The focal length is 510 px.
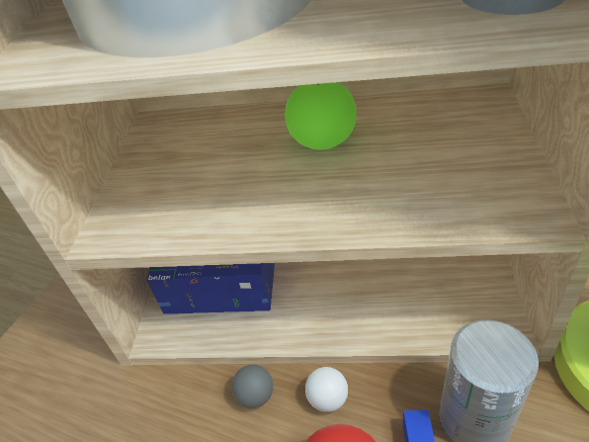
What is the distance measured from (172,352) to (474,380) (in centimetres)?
32.8

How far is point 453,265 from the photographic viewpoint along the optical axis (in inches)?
24.03

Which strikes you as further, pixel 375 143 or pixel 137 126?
pixel 137 126

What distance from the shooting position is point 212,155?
541mm

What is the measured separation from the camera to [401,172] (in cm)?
48.5

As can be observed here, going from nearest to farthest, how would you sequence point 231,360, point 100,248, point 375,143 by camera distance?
point 100,248 < point 375,143 < point 231,360

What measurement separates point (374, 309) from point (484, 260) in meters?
0.151

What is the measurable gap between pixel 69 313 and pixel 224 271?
0.235 meters

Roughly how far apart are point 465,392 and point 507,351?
46 millimetres

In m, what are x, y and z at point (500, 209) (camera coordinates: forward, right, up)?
(0.435, 0.176, 0.010)

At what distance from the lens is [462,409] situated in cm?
42.7

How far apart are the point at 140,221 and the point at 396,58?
0.943 ft

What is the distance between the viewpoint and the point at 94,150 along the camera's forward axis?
1.681 feet

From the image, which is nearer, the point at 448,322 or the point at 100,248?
the point at 100,248

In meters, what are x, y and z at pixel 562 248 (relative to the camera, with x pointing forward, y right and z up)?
(0.408, 0.215, -0.022)

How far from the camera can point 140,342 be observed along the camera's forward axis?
58.1 cm

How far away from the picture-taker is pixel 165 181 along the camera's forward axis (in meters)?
0.518

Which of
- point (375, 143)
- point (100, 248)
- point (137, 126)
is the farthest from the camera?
point (137, 126)

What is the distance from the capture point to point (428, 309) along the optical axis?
1.867ft

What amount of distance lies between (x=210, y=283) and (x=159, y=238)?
0.120 metres

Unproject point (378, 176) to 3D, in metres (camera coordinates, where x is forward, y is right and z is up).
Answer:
(0.485, 0.080, 0.043)

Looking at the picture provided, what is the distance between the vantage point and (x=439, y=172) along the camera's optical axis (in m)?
0.479
